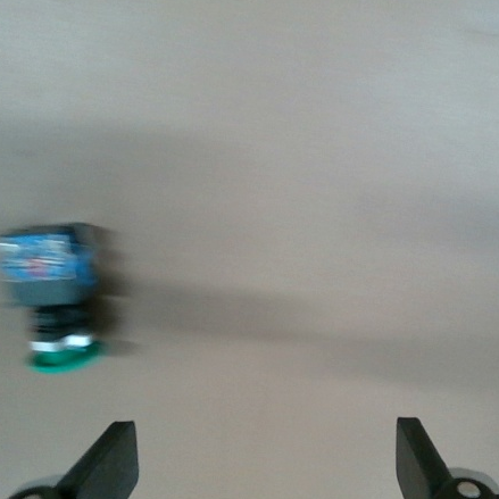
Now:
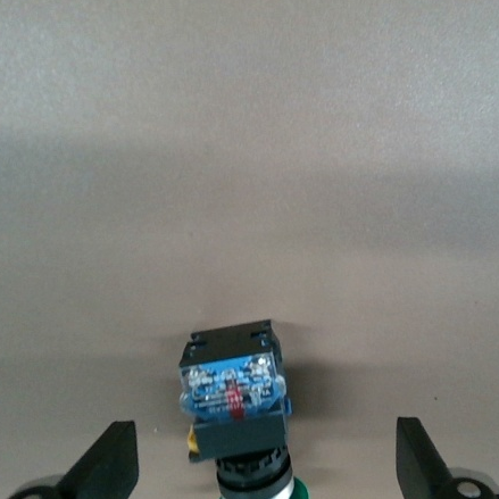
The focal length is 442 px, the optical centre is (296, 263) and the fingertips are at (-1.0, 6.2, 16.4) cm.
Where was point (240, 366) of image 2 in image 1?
[40, 241]
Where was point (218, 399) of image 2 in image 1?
[25, 263]
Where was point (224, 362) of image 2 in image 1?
[29, 237]
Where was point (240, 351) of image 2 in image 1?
[42, 232]
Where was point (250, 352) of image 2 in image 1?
[51, 232]
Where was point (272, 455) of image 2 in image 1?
[69, 310]
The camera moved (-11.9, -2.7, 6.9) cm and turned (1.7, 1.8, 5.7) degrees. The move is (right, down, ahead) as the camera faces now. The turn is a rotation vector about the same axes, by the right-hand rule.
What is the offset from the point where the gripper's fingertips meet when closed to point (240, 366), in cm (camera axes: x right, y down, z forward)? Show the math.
Match in image 1: (40, 241)
Lens distortion: small
Without the rotation = (40, 241) rotated by (-1.7, -1.8, -5.7) degrees = (21, 281)
Parallax in x = 21 − 240 = -219 px
Pixels from centre = 21 − 296 = -275 px
Depth = (focal length × move right − pixels from centre × move ahead) ÷ parallax = (442 × (-11.9) − (-275) × 6.9) ÷ (-219) = (-5259.8 − (-1897.5)) ÷ (-219) = -3362.3 ÷ (-219) = 15.4 cm
Right of the camera = (x − centre x) × depth ÷ focal length = (240 − 296) × 15.4 ÷ 442 = -2.0 cm
Down from the camera = (y − centre y) × depth ÷ focal length = (366 − 263) × 15.4 ÷ 442 = 3.6 cm
From the fingertips = (right, down, depth) − fingertips = (-2.0, 3.6, 15.4) − (-1.0, 6.2, 16.4) = (-1.0, -2.6, -1.0) cm
Would the fingertips close on that exact spot? no
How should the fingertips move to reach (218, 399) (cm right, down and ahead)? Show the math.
Match in image 1: (25, 263)
Lens distortion: small
Without the rotation = (25, 263) rotated by (-1.7, -1.8, -5.7) degrees = (7, 304)
Parallax in x = 7 − 218 = -211 px
Pixels from centre = 7 − 296 = -289 px
Depth = (focal length × move right − pixels from centre × move ahead) ÷ parallax = (442 × (-11.9) − (-289) × 6.9) ÷ (-211) = (-5259.8 − (-1994.1)) ÷ (-211) = -3265.7 ÷ (-211) = 15.5 cm
Right of the camera = (x − centre x) × depth ÷ focal length = (218 − 296) × 15.5 ÷ 442 = -2.7 cm
Down from the camera = (y − centre y) × depth ÷ focal length = (399 − 263) × 15.5 ÷ 442 = 4.8 cm
From the fingertips = (right, down, depth) − fingertips = (-2.7, 4.8, 15.5) − (-1.0, 6.2, 16.4) = (-1.7, -1.4, -0.9) cm
Would the fingertips close on that exact spot? maybe
